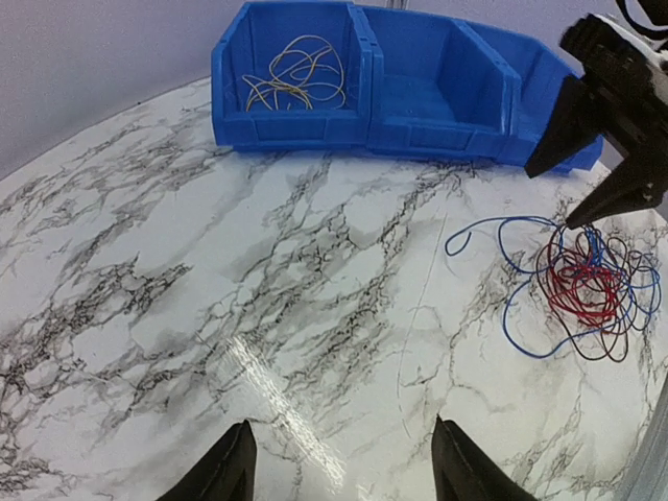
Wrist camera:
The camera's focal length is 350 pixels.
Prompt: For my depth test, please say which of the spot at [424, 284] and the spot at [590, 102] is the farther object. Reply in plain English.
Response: The spot at [424, 284], I'd say.

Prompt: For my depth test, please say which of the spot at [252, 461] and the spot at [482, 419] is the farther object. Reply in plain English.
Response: The spot at [482, 419], I'd say.

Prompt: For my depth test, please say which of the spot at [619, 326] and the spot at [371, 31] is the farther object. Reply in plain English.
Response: The spot at [371, 31], I'd say.

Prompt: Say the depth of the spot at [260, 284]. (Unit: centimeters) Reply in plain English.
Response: I'd estimate 27 centimetres.

